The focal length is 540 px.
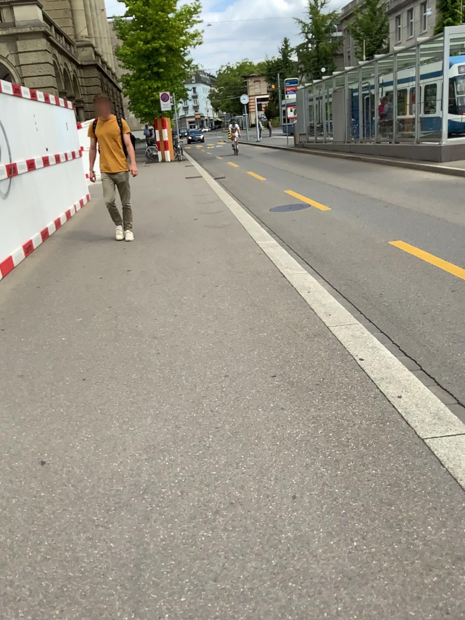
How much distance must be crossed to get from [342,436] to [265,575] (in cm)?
89

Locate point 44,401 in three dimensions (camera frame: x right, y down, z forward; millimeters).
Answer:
(-1051, 511, 3043)

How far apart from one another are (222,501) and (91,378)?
57.0 inches

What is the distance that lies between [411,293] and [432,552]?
10.1 ft

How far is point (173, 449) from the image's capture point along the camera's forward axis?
2512 millimetres

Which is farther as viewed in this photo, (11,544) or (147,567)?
(11,544)

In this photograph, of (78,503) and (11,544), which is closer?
(11,544)

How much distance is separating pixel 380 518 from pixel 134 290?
3417 millimetres

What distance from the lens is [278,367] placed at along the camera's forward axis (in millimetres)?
3284

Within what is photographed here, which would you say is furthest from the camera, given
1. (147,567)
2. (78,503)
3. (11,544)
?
(78,503)

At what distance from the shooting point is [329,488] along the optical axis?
2185mm

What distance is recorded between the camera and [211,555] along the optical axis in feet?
6.17

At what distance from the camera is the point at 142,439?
103 inches

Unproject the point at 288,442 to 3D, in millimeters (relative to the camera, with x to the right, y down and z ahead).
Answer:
(259, 611, 2517)

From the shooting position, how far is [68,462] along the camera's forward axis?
96.7 inches

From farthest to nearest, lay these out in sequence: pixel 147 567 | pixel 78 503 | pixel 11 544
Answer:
pixel 78 503 → pixel 11 544 → pixel 147 567

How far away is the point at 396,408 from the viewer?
9.01 feet

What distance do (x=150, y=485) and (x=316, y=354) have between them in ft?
4.99

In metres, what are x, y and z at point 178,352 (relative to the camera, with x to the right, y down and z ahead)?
(-0.36, 0.28, 3.59)

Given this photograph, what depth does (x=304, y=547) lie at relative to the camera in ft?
6.20

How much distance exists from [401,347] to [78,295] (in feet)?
9.26

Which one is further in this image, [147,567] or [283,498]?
[283,498]

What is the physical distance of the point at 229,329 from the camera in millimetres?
3940
